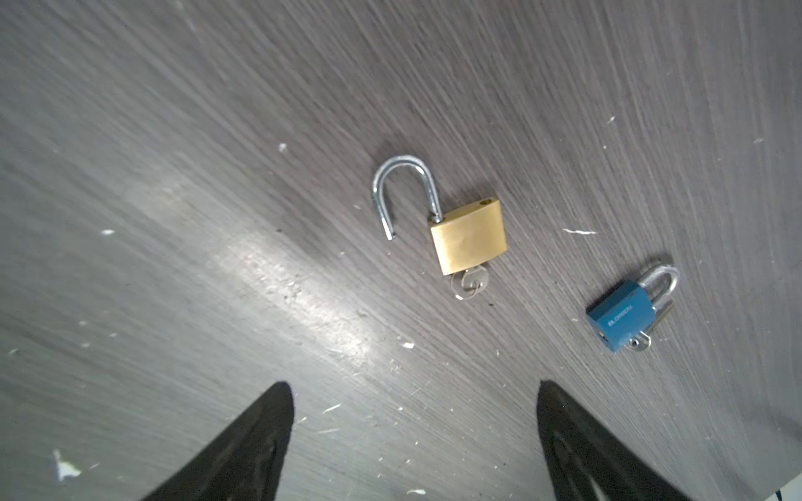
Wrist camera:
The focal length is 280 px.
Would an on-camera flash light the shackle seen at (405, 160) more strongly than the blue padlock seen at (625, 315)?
yes
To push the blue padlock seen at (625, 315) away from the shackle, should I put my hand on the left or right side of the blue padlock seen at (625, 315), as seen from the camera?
left
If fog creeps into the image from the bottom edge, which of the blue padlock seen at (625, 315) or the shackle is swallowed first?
the blue padlock
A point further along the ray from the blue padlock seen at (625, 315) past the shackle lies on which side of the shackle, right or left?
left
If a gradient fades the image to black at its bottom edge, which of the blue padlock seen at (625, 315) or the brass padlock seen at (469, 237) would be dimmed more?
the blue padlock
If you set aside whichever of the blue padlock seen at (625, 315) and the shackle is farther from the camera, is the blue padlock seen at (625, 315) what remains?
no
